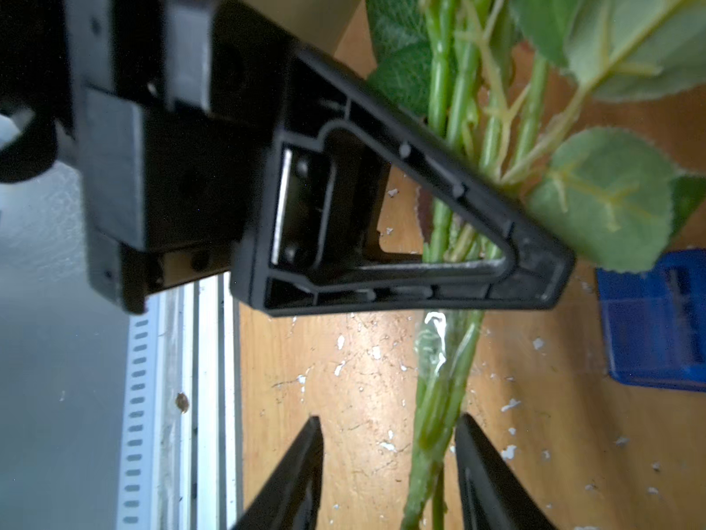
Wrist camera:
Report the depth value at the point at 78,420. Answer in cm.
33.6
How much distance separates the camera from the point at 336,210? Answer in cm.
8.6
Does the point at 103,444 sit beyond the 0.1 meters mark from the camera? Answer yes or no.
yes
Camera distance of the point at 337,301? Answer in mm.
86
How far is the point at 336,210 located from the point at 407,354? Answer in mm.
140
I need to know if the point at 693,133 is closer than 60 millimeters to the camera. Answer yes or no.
no
